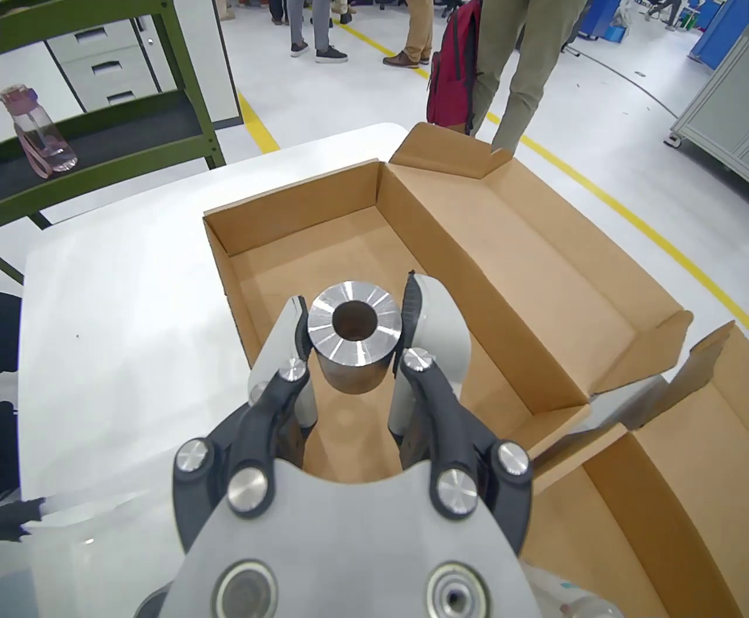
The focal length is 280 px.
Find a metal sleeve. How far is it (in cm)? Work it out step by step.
Location: (326, 341)
Edges: (314, 349), (401, 323)
Size in pixels = √((401 - 314)² + (349 - 323)²) = 91 px
Physical size ≈ 3.5 cm
Depth = focal length × physical size / size in pixels = 280 × 3.5 / 91 = 10.8 cm
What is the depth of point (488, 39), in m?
0.959
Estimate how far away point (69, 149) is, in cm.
68.8
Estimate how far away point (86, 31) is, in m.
1.065
